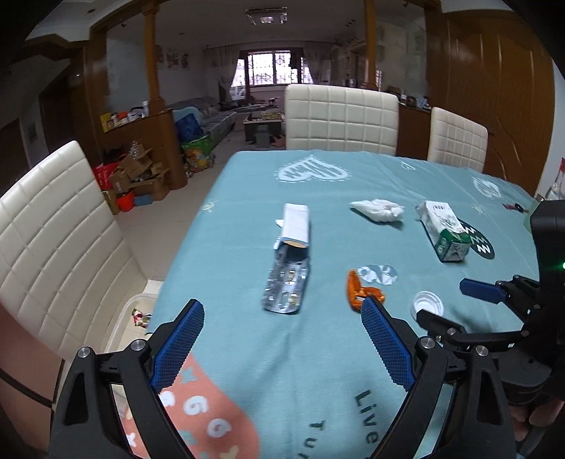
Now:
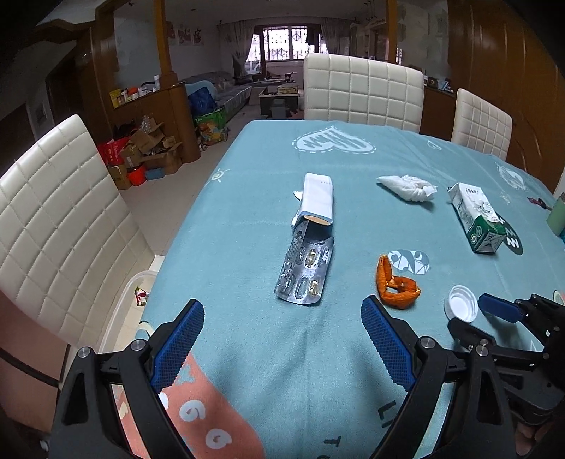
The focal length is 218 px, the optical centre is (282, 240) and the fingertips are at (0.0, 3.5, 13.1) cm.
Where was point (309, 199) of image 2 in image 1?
[289, 226]
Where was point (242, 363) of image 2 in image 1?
[236, 362]
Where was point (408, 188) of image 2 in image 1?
[377, 210]
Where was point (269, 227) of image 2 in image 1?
[255, 251]
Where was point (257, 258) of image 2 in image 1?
[245, 277]
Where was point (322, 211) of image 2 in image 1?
[299, 236]
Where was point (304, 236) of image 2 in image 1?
[285, 257]
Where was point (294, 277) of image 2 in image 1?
[277, 292]
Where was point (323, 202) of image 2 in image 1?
[300, 228]
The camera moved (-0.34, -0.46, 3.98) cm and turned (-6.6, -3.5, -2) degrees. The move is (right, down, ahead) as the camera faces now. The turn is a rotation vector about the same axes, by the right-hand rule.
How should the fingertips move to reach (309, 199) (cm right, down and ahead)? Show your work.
In image 1: (289, 226)
Lens distortion: small
Corrected for the turn = (289, 226) rotated by (6.6, 3.5, 2) degrees = (304, 201)
Parallax in x = 304 - 309 = -5 px, too small to triangulate
Estimated depth ≈ 22.0 cm
Right of the camera = (x - centre x) · depth / focal length = (309 - 282) · 22.0 / 218 = 2.7 cm
Down from the camera = (y - centre y) · depth / focal length = (199 - 240) · 22.0 / 218 = -4.1 cm
Offset = (right, down, depth) - fingertips = (2.7, -4.1, 22.0) - (0.0, 3.5, 13.1) = (2.7, -7.6, 8.9) cm
Would closing now pinch that exact spot? no
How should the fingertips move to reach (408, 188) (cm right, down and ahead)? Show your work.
In image 1: (377, 210)
Lens distortion: too large to triangulate
Estimated depth ≈ 24.8 cm
Right of the camera ≈ 16.6 cm
Down from the camera ≈ -6.9 cm
Offset = (right, down, depth) - fingertips = (16.6, -6.9, 24.8) - (0.0, 3.5, 13.1) = (16.6, -10.4, 11.7) cm
Would closing now pinch that exact spot? no
